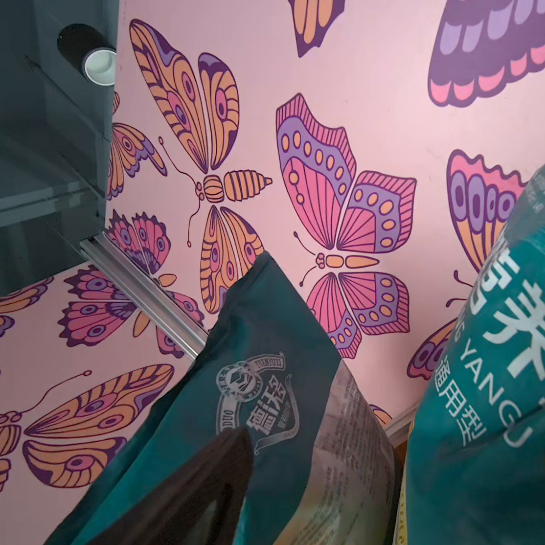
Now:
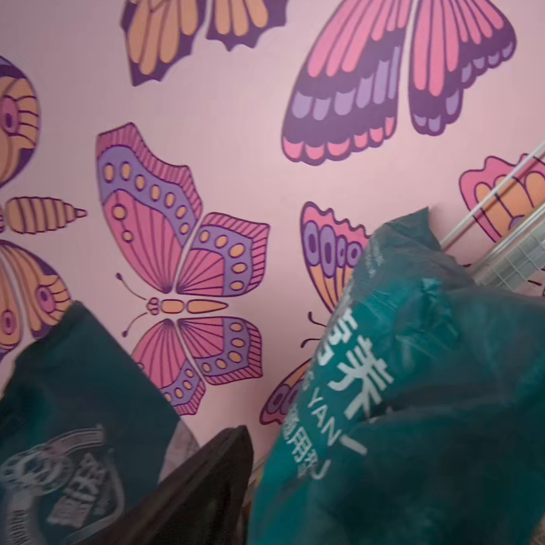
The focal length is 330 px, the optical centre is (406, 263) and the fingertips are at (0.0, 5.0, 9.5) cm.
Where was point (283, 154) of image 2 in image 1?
[430, 100]
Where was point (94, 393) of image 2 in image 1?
[277, 326]
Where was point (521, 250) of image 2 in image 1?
out of view
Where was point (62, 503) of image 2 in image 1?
[256, 412]
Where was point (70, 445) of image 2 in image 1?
[261, 366]
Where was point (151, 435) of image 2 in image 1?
[320, 370]
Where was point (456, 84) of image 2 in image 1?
out of view
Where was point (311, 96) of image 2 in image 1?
[461, 24]
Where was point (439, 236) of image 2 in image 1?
out of view
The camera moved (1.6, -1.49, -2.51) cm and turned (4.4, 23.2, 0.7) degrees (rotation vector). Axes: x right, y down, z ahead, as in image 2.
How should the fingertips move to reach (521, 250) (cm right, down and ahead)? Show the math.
In image 1: out of view, so can't triangulate
Estimated depth ≈ 25.9 cm
Right of the camera = (x − centre x) × depth / focal length = (521 − 406) × 25.9 / 330 = 9.0 cm
Down from the camera = (y − centre y) × depth / focal length = (250 − 263) × 25.9 / 330 = -1.0 cm
Offset = (right, down, depth) − fingertips = (9.0, -1.0, 25.9) − (0.0, 5.0, 9.5) = (9.0, -6.0, 16.4) cm
Between the fingers? no
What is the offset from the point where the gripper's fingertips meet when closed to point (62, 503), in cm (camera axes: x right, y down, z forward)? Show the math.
In image 1: (256, 412)
Lens distortion: small
Without the rotation = (256, 412) rotated by (-4.4, -23.2, -0.7) degrees = (32, 509)
Disparity in x = 32 − 62 = -30 px
Pixels from centre = 32 − 406 = -374 px
Depth = (focal length × move right − pixels from centre × move ahead) / disparity = (330 × 1.6 − (-374) × (-2.51)) / (-30) = (528 − 938.74) / (-30) = -410.74 / (-30) = 13.7 cm
Right of the camera ≈ -14.3 cm
Down from the camera ≈ 9.4 cm
Offset = (right, down, depth) − fingertips = (-14.3, 9.4, 13.7) − (0.0, 5.0, 9.5) = (-14.3, 4.4, 4.2) cm
Between the fingers? no
